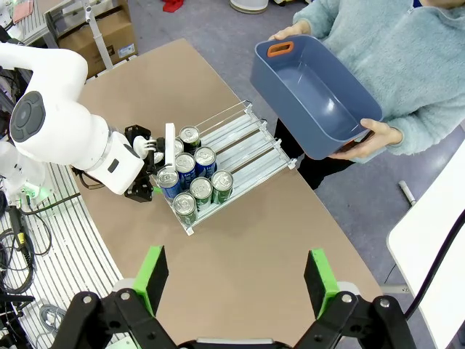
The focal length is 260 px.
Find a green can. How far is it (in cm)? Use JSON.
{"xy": [221, 179], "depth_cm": 60.4}
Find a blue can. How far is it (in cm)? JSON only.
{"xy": [205, 156], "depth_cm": 61.8}
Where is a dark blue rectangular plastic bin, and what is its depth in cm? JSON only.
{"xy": [315, 96], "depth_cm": 61.4}
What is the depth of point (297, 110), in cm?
49.4
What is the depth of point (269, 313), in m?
0.638
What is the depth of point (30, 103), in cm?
24.1
